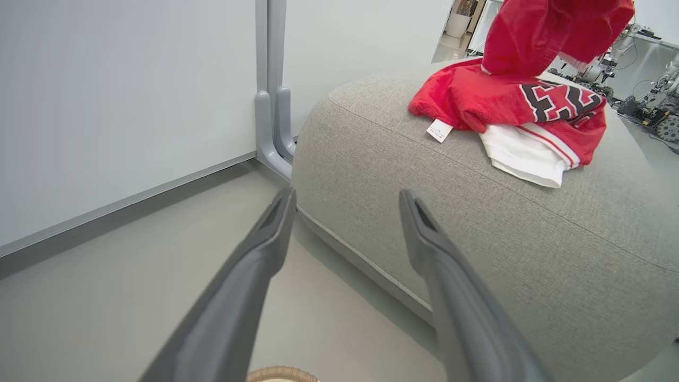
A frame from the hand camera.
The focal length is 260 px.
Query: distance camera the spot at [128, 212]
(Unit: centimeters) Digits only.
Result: 54.7
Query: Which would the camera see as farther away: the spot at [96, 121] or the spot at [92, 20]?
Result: spot at [96, 121]
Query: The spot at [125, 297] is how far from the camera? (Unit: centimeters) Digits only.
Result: 41.7
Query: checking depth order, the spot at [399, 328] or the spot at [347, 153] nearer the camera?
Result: spot at [347, 153]
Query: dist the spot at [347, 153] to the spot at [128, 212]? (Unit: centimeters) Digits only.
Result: 51.0
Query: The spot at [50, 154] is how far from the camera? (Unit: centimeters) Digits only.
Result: 36.3
